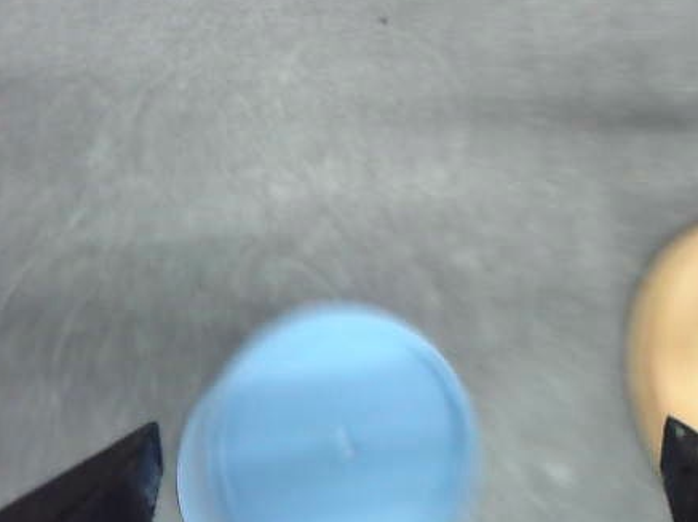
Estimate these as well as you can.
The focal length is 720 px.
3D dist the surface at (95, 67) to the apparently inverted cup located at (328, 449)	208 mm.
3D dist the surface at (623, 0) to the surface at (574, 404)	198 mm.
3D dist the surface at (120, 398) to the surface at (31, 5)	161 mm.
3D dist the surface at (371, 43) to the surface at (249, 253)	109 mm.
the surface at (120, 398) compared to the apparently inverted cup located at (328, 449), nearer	The apparently inverted cup located at (328, 449).
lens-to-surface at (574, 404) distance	277 mm.
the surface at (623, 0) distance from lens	342 mm.
